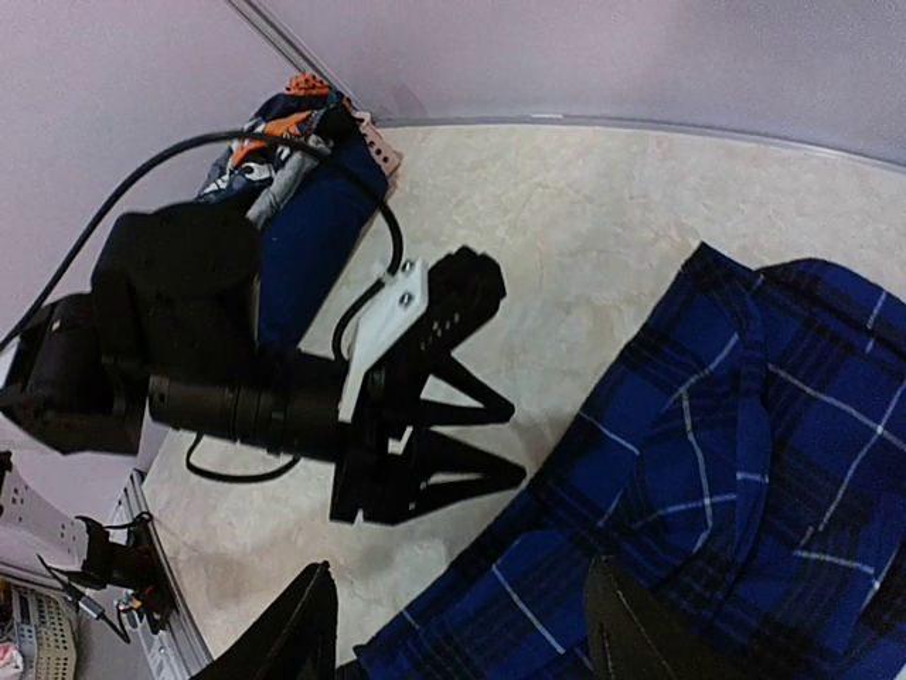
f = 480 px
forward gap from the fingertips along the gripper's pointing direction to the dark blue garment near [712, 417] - 14.4 centimeters.
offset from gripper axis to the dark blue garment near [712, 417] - Right 14.7 centimeters and down 5.8 centimeters.
